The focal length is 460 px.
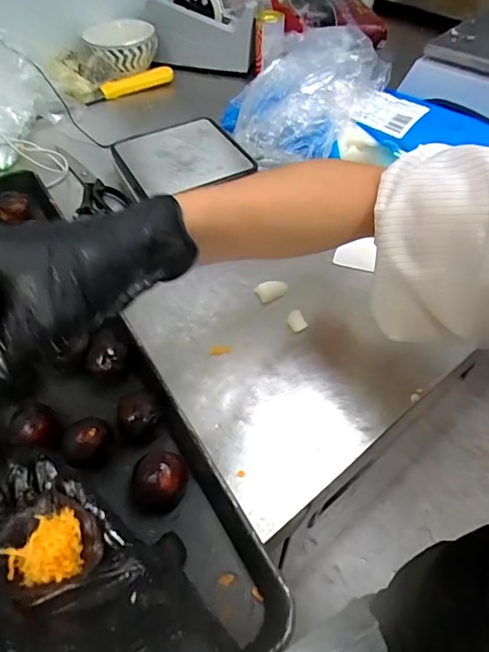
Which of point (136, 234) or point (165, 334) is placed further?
point (165, 334)

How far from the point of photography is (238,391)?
0.421m

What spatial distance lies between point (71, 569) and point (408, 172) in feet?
1.078

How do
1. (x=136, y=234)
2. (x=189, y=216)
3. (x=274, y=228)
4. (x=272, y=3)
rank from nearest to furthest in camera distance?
(x=136, y=234), (x=189, y=216), (x=274, y=228), (x=272, y=3)

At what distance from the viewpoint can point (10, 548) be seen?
24.5cm

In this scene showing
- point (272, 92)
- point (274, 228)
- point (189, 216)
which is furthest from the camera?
point (272, 92)

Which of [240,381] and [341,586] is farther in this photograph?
[341,586]

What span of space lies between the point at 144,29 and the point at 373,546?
112.2 cm

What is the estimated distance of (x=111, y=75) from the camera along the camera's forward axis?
76.2cm

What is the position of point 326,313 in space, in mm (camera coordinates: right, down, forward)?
(86, -14, 482)

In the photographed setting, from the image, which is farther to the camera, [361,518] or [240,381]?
[361,518]

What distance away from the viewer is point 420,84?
62.7 cm

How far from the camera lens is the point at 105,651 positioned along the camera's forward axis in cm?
19.5

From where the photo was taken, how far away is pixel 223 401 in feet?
1.361

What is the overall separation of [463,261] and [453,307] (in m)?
0.040

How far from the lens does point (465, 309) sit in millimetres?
333

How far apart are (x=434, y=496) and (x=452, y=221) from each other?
3.220ft

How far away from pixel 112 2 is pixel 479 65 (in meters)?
0.878

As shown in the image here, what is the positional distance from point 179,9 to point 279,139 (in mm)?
374

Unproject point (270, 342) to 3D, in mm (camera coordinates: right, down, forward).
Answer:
(26, 16, 459)

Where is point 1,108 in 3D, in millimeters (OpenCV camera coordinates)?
(-333, -298, 609)

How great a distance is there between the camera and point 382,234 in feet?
1.107

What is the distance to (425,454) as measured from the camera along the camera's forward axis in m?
1.118
